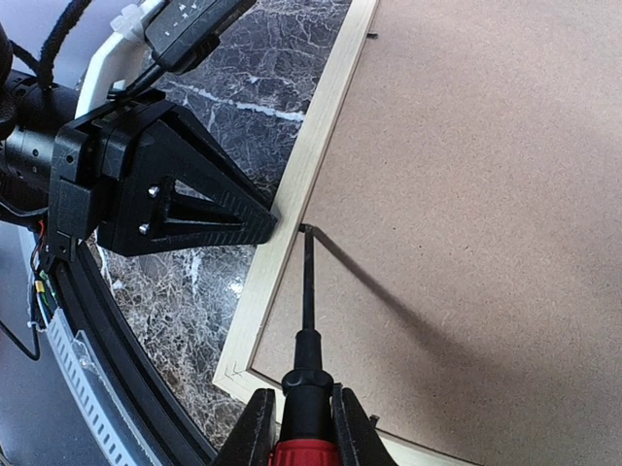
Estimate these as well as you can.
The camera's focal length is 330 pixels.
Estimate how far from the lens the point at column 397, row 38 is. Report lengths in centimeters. 17.7 cm.
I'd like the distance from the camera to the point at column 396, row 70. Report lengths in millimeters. 173 mm.
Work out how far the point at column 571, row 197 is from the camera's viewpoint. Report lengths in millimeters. 122 mm.
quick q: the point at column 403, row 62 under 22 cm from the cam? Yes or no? Yes.
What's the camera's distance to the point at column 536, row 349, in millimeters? 117 mm.
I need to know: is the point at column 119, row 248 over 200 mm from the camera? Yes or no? No.
